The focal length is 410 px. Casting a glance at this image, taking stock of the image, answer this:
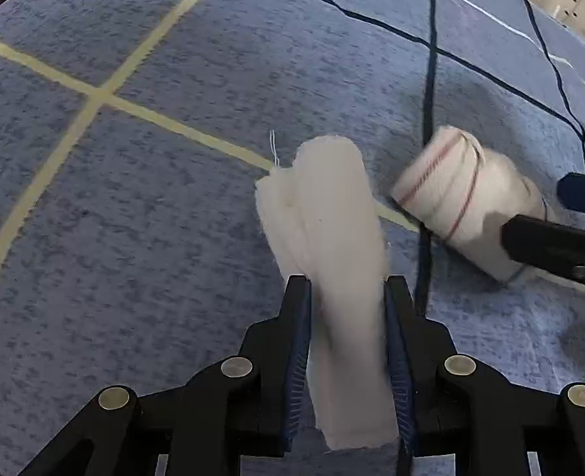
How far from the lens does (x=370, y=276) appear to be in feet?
0.41

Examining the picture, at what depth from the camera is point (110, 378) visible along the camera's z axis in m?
0.12

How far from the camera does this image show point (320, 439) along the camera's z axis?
0.13 m

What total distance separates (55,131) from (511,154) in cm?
26.4

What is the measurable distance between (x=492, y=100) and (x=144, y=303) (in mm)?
263

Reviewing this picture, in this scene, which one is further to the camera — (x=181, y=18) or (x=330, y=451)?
(x=181, y=18)

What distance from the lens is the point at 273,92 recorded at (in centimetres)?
19.5

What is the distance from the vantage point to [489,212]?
15.5 centimetres

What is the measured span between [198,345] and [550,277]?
18.7 centimetres

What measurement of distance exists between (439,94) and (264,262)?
170 millimetres

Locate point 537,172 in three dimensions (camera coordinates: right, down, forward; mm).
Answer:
(166, -41, 237)

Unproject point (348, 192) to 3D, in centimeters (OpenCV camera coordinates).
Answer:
(1.9, -1.5, 13.5)

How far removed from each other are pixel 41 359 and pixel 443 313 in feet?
0.52

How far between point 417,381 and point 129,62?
0.18 meters

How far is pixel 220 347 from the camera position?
0.14 metres

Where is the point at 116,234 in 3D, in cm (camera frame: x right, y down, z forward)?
(-6.5, 0.0, 14.0)

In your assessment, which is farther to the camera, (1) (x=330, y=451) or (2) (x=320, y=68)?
(2) (x=320, y=68)

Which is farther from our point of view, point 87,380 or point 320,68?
point 320,68

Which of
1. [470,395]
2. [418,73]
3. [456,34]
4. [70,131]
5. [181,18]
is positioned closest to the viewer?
[470,395]

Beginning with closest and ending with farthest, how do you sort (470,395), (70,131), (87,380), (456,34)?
(470,395), (87,380), (70,131), (456,34)

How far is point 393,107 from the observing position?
21.9 centimetres

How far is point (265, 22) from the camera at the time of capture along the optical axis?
22.0 cm

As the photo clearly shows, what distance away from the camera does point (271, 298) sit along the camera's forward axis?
148 mm
